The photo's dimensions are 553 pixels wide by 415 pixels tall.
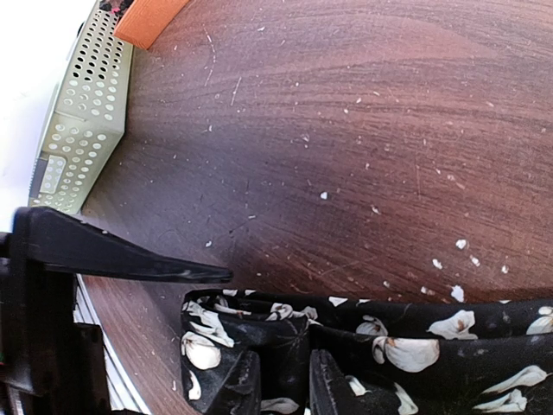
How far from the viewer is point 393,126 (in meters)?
0.099

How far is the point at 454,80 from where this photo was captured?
0.086m

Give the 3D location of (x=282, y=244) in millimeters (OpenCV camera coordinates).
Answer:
(1, 16, 123)

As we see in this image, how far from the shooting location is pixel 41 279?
0.081 meters

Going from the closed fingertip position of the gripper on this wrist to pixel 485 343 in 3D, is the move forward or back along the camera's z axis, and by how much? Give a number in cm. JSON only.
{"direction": "back", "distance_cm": 3.3}

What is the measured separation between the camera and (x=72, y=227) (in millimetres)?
85

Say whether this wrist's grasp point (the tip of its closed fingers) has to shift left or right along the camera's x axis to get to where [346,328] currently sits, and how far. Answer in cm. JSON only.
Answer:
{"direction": "right", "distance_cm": 2.0}

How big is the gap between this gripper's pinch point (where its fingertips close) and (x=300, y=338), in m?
0.014

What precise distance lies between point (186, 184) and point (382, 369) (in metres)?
0.149

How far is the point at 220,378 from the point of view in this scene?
0.093 metres

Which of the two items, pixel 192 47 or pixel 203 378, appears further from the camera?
pixel 192 47

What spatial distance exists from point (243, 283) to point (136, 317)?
0.128 m

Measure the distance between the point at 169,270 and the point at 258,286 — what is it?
4.3 centimetres

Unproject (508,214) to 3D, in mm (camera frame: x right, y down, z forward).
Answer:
(69, 3, 70)

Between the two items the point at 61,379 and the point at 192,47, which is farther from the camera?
the point at 192,47

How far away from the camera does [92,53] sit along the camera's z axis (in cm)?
26.4

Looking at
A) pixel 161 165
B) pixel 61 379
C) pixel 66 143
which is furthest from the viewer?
pixel 66 143

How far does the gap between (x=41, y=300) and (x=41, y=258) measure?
17 millimetres

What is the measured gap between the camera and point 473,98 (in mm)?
81

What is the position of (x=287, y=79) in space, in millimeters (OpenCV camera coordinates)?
(3, -62, 137)

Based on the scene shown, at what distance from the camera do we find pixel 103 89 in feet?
0.859

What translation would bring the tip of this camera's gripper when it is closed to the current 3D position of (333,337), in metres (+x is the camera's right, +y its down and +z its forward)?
(0.015, -0.012, -0.004)

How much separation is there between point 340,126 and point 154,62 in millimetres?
247

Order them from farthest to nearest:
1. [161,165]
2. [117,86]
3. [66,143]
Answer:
[117,86], [66,143], [161,165]

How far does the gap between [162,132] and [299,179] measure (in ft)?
0.465

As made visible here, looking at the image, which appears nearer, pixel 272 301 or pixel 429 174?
pixel 429 174

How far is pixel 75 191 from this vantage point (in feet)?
1.010
